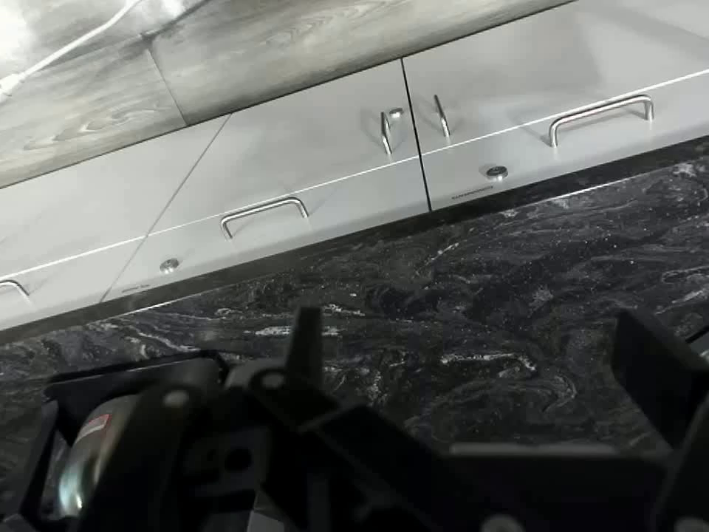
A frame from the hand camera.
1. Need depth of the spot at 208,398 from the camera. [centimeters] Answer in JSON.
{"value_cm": 11.4}
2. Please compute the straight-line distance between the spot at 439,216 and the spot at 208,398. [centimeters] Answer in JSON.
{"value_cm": 45.2}
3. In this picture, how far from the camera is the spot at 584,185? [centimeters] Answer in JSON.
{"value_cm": 51.1}
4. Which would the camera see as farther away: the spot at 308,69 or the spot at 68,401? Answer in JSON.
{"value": "spot at 308,69"}
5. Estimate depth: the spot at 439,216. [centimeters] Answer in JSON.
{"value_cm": 54.3}
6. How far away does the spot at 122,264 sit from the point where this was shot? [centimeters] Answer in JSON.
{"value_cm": 68.9}
